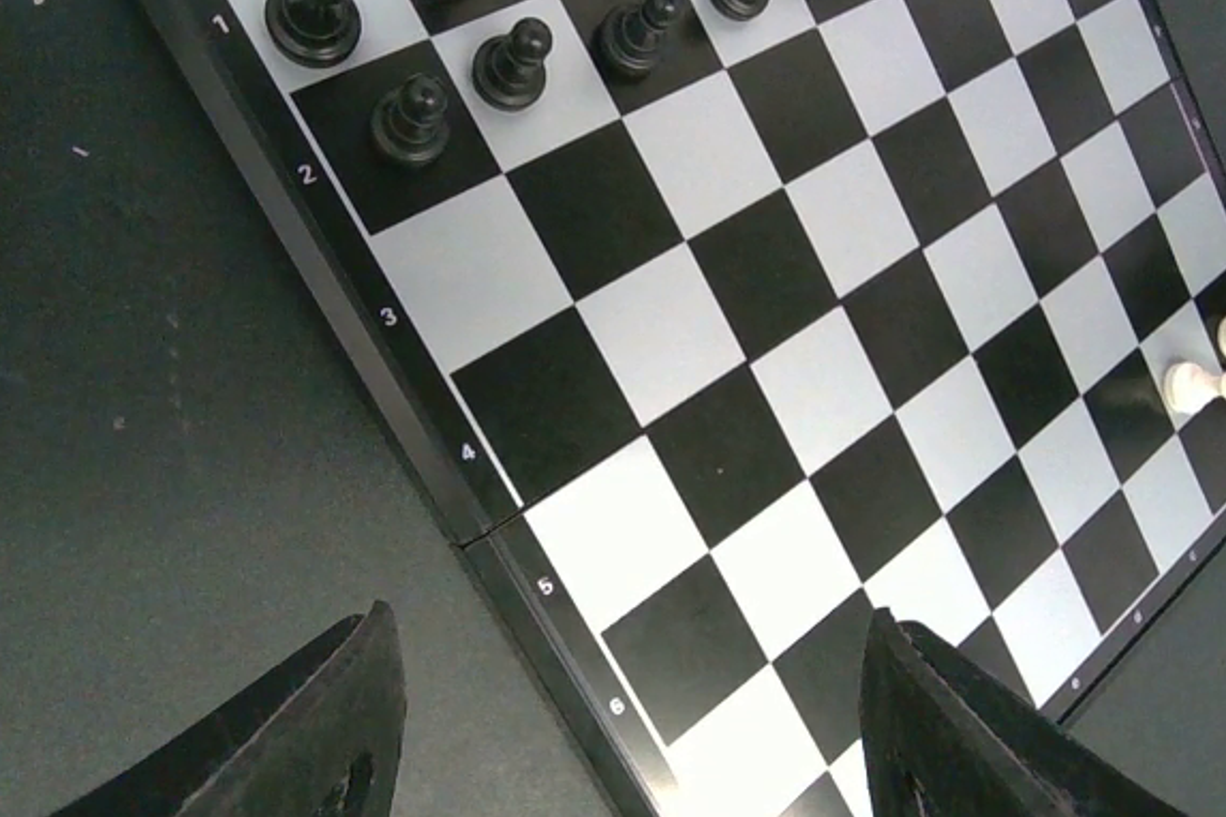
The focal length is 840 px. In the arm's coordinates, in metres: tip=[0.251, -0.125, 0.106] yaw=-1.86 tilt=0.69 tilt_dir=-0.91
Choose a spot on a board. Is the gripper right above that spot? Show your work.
Board: at (758, 345)
Going straight down, the gripper lands at: (448, 564)
Offset right in the picture ≈ 0.070 m
Offset up in the picture ≈ 0.050 m
Picture right, in the arm's axes = (cos(yaw), sin(yaw)) = (cos(-1.86), sin(-1.86)) = (-0.285, -0.958)
Picture up, in the arm's axes = (-sin(yaw), cos(yaw)) = (0.958, -0.285)
Move = offset right × picture right + offset up × picture up = 0.070 × (-0.285, -0.958) + 0.050 × (0.958, -0.285) = (0.028, -0.081) m
New position = tip + move = (0.251, -0.125) + (0.028, -0.081) = (0.279, -0.206) m
Length of the move = √(0.028² + (-0.081)²) = 0.086 m
Lined up (within 0.02 m)? 0.086 ≥ 0.02, so no
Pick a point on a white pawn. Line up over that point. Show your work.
White pawn: at (1190, 388)
Going straight down, the gripper lands at: (448, 564)
Offset right in the picture ≈ 0.224 m
Offset up in the picture ≈ 0.046 m
Picture right, in the arm's axes = (cos(yaw), sin(yaw)) = (cos(-1.86), sin(-1.86)) = (-0.285, -0.958)
Picture up, in the arm's axes = (-sin(yaw), cos(yaw)) = (0.958, -0.285)
Move = offset right × picture right + offset up × picture up = 0.224 × (-0.285, -0.958) + 0.046 × (0.958, -0.285) = (-0.020, -0.228) m
New position = tip + move = (0.251, -0.125) + (-0.020, -0.228) = (0.231, -0.353) m
Length of the move = √((-0.020)² + (-0.228)²) = 0.229 m
Already lined up (within 0.02 m)? 0.229 ≥ 0.02, so no
